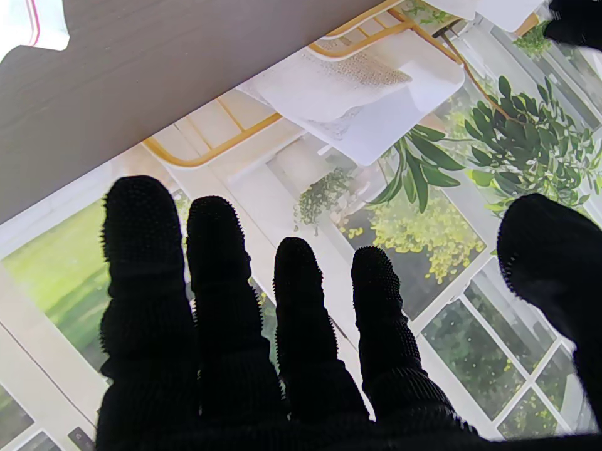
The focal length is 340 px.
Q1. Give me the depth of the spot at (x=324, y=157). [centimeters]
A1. Approximately 49.7 cm.

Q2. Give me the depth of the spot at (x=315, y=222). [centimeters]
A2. Approximately 47.7 cm.

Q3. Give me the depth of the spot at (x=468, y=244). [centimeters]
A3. Approximately 51.7 cm.

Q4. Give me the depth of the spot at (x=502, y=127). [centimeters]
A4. Approximately 57.7 cm.

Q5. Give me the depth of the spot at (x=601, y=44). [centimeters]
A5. Approximately 25.3 cm.

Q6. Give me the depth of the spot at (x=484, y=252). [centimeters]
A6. Approximately 52.1 cm.

